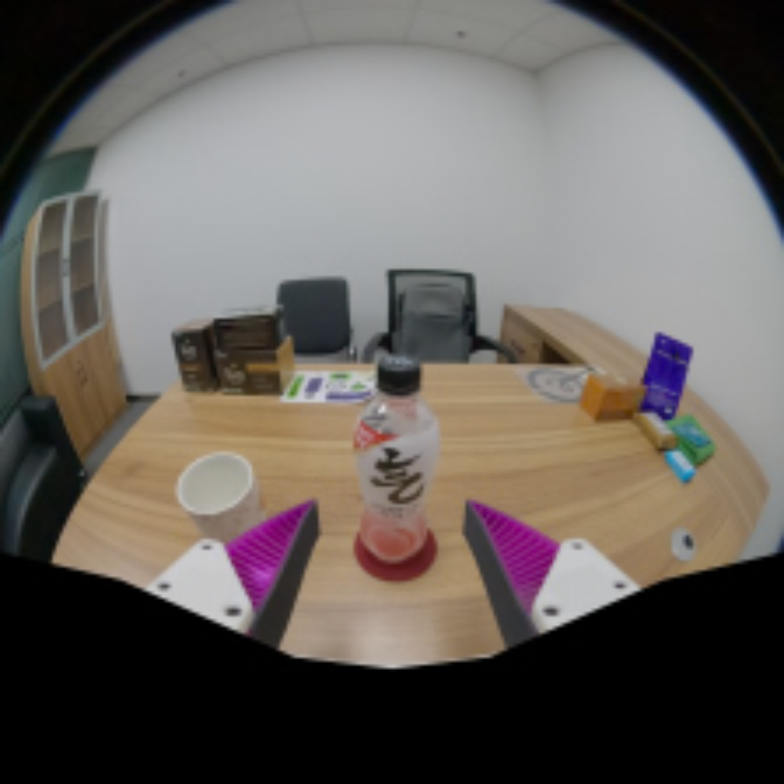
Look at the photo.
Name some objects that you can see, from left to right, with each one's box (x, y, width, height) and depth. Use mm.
- dark brown box: [172, 318, 45, 74], 537 mm
- white cup: [175, 452, 91, 90], 303 mm
- dark brown box: [214, 336, 80, 60], 563 mm
- dark brown box: [214, 304, 70, 50], 525 mm
- black mesh office chair: [276, 276, 81, 88], 1447 mm
- white paper sheet: [280, 371, 94, 31], 628 mm
- pink beverage bottle: [354, 354, 87, 210], 203 mm
- red round coaster: [354, 528, 84, 53], 271 mm
- black mesh office chair: [364, 270, 154, 94], 1279 mm
- wooden cabinet: [500, 304, 84, 60], 1191 mm
- orange box: [581, 374, 63, 46], 490 mm

